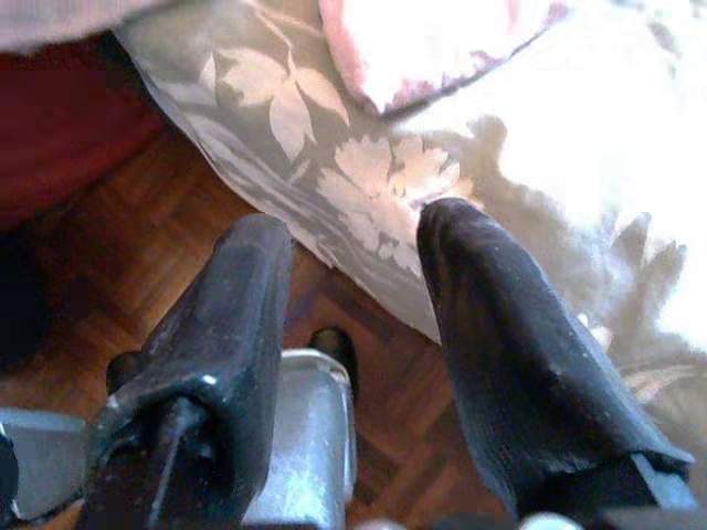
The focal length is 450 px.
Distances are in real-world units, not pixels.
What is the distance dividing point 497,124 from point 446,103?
27 mm

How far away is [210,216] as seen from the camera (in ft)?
2.138

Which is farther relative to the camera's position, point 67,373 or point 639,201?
point 67,373

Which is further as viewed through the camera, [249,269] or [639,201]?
[639,201]

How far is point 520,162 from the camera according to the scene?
8.56 inches

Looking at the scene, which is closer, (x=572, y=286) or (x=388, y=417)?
(x=572, y=286)

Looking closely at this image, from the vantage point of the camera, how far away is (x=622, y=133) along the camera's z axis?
8.14 inches

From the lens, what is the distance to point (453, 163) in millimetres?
228

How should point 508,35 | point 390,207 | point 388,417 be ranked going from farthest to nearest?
1. point 388,417
2. point 390,207
3. point 508,35

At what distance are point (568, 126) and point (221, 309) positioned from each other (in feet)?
0.673

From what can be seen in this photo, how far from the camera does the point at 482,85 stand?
0.212m

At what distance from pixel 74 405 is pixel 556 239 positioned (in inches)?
27.50

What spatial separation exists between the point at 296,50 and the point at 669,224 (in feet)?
0.665

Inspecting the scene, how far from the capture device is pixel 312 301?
25.67 inches

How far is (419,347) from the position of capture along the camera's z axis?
645 mm

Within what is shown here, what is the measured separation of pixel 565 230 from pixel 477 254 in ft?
0.577

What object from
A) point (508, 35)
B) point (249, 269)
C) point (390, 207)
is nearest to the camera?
point (249, 269)

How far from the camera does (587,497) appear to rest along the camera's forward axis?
6.0 cm

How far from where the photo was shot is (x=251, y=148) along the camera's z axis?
0.304 meters

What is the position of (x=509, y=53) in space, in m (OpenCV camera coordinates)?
(0.077, -0.099, 0.209)

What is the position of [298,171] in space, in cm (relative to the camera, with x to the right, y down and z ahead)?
(-3.2, -5.7, 28.4)

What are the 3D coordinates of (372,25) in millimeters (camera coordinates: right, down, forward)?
(11, -104, 195)

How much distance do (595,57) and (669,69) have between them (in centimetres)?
3.5
